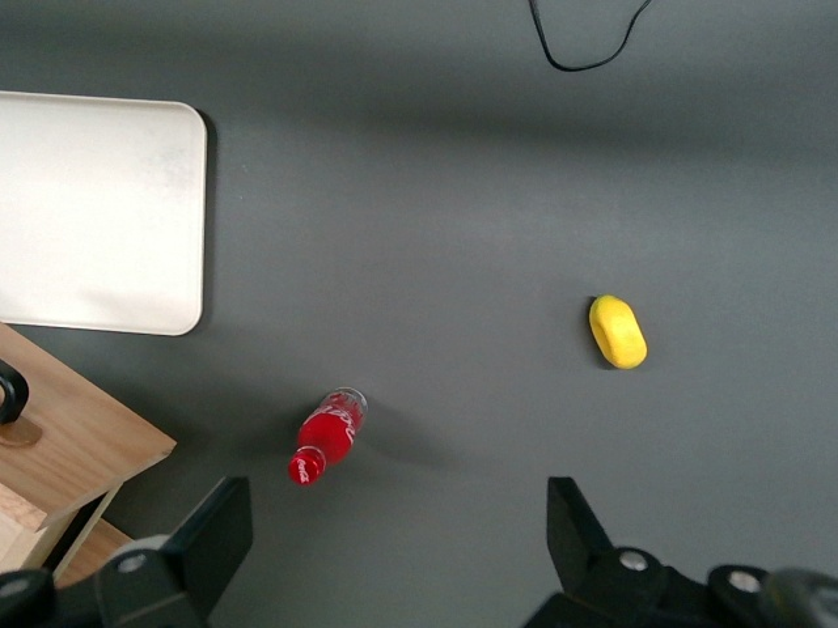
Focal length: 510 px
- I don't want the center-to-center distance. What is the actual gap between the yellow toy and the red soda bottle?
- 26.9 cm
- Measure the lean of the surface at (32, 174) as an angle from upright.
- 90°
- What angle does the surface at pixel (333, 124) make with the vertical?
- 90°
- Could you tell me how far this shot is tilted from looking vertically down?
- 6°
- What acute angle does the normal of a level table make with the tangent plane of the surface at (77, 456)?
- 3°
